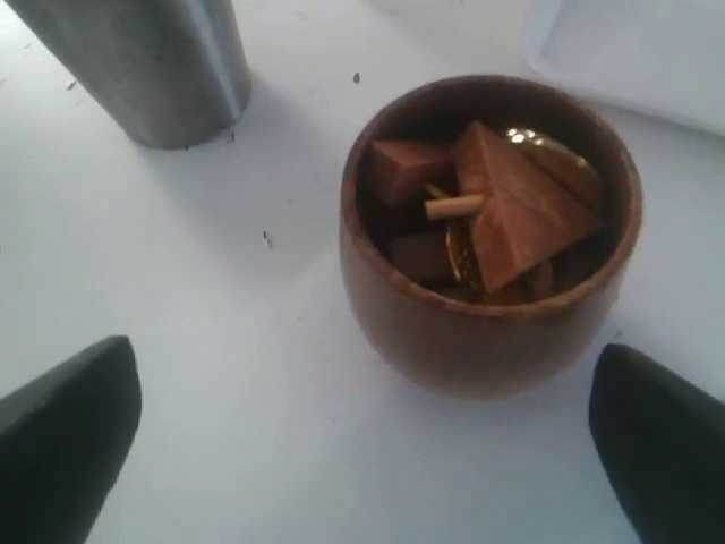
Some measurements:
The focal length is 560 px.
Prompt: How far from the camera would you say pixel column 333, row 107 is? In centimeters, please.
Response: about 23.9 cm

Prompt: How far from the camera would you say pixel column 511, row 91 is? In centimeters, please.
Response: about 14.5 cm

Prompt: How far from the camera would you say pixel column 126, row 287 is? In centimeters, please.
Response: about 20.6 cm

Prompt: How far from the camera would you say pixel column 486, row 456 is? In centimeters, please.
Response: about 16.7 cm

